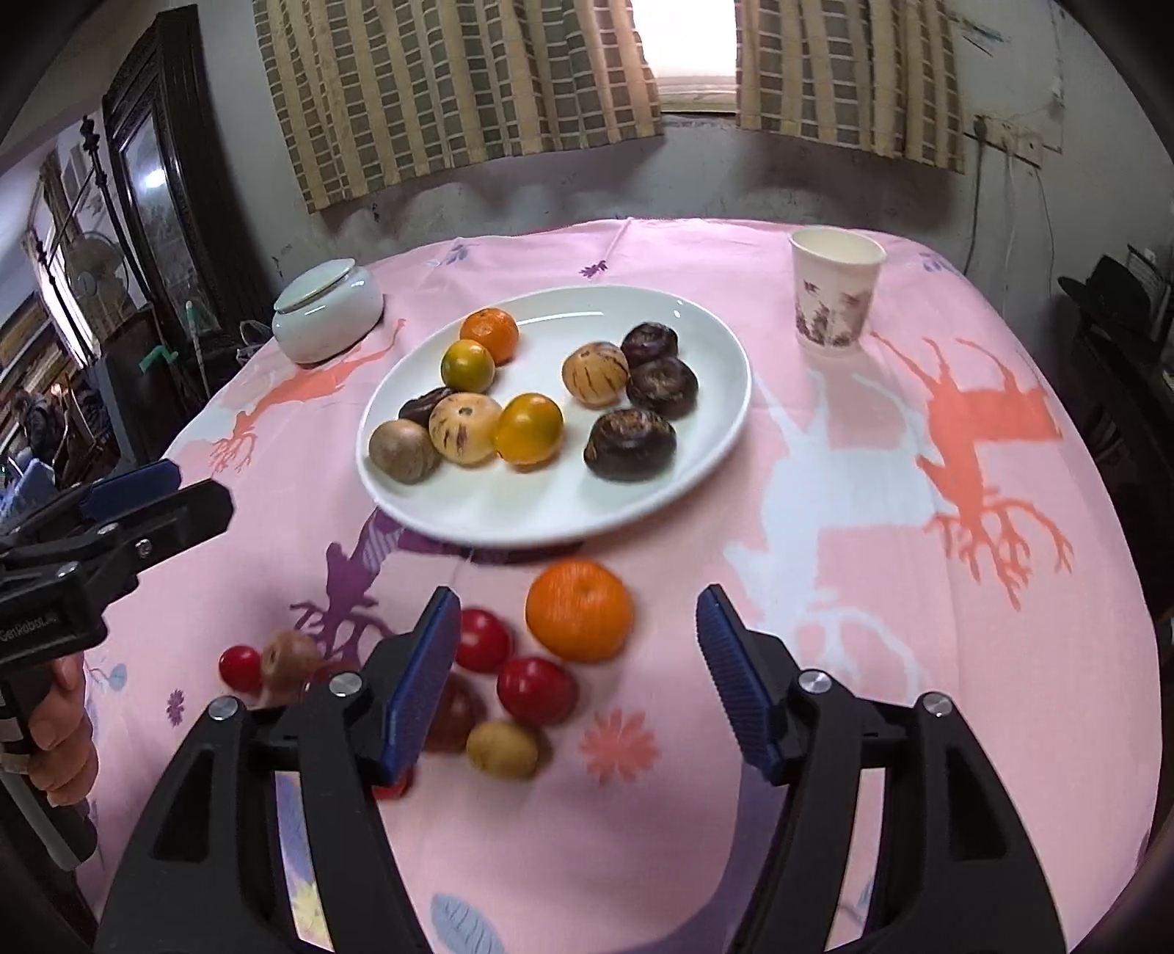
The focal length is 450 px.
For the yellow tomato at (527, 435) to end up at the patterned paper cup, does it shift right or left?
Right
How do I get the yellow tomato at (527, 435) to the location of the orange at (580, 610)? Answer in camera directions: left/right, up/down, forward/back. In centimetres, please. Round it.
Right: 3 centimeters, then down: 7 centimeters, then back: 7 centimeters
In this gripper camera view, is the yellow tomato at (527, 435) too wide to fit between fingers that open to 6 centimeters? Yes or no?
No
